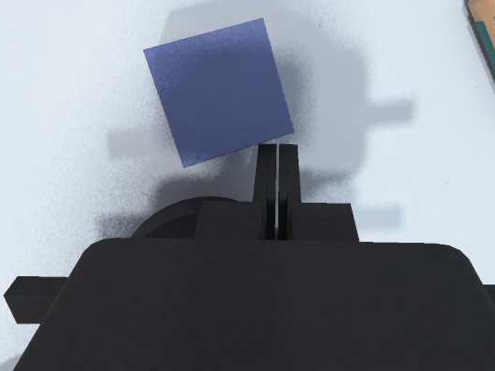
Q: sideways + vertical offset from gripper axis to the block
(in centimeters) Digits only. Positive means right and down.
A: (-1.6, -3.0)
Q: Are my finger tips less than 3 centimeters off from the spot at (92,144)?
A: No.
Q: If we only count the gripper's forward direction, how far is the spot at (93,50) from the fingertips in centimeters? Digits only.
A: 1.9
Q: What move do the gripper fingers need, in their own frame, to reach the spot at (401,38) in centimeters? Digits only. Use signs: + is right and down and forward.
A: (4.7, -3.1, 4.5)
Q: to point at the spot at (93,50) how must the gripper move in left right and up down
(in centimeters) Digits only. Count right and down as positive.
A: (-6.1, -3.3)
